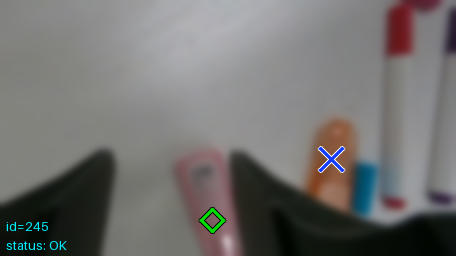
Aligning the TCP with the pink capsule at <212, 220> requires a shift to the right.
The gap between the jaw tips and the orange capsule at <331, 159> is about 104 mm.
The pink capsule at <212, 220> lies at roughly 194 mm from the camera.
